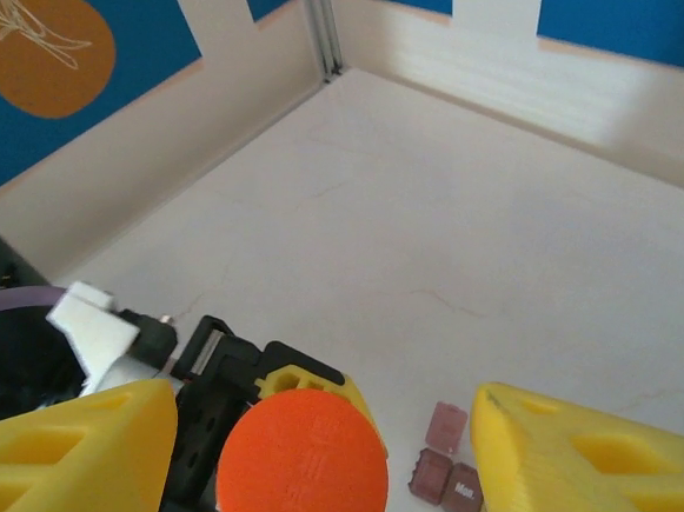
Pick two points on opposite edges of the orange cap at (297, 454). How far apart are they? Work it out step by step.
True size ≈ 4.8 cm
Endpoints: (220, 454), (386, 454)
Apparent size = 386 − 220 = 166 px
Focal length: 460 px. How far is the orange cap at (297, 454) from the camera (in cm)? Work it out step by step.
Distance = focal length × true size ÷ apparent size = 460 × 4.8 ÷ 166 = 13.3 cm
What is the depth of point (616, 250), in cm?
49.9
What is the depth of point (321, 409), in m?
0.140
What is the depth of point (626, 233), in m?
0.509
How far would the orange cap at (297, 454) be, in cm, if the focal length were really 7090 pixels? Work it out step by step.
Distance = focal length × true size ÷ apparent size = 7090 × 4.8 ÷ 166 = 205.0 cm
